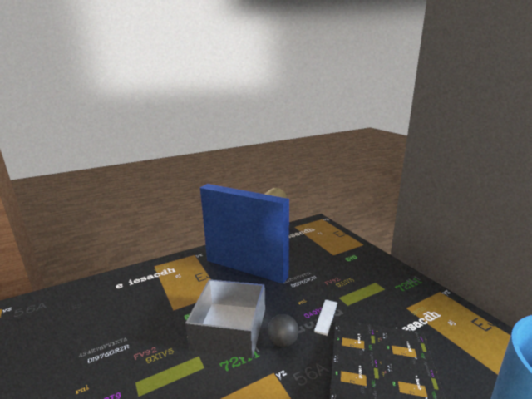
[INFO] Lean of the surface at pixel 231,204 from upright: 0°
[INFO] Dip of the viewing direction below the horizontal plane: 23°
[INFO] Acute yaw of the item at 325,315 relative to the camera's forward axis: 22°
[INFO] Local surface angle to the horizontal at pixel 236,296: 90°
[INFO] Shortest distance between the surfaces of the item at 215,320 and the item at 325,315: 2.9in
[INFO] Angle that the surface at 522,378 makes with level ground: 90°
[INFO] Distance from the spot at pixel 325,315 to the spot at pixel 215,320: 6.2in
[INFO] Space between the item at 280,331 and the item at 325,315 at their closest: 1.2in
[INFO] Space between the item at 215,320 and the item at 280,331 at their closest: 0.6in
